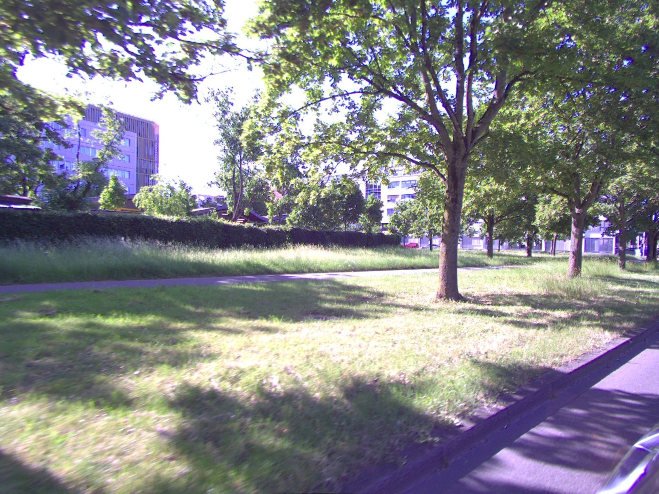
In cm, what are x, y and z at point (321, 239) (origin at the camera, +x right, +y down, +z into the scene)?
(-88, -77, 4214)

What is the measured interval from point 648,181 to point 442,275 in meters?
21.5

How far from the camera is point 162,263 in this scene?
543 inches

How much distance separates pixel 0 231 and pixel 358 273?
17.0 metres

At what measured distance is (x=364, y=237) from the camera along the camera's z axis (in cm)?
4978

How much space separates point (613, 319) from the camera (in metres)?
7.62

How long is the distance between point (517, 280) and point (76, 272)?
1358cm

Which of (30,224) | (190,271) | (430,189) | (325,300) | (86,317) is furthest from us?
(30,224)

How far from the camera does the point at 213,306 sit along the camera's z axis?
27.3 ft

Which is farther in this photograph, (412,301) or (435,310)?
(412,301)

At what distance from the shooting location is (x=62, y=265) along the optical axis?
11.7 metres

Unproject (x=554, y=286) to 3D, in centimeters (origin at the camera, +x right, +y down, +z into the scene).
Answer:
(686, 115, 1269)

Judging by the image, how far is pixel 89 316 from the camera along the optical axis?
6.71 metres

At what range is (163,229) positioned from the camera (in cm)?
2613

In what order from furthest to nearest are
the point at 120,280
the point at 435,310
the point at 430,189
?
the point at 120,280 > the point at 430,189 > the point at 435,310

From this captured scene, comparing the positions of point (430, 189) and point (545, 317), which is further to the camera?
point (430, 189)

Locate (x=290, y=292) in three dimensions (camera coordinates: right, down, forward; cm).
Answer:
(-99, 112, 1041)

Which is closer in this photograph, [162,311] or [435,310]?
[162,311]

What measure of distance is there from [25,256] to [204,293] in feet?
19.7

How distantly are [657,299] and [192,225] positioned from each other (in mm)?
25131

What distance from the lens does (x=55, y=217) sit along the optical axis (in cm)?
2084

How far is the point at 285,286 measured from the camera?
443 inches

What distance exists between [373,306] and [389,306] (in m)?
0.35
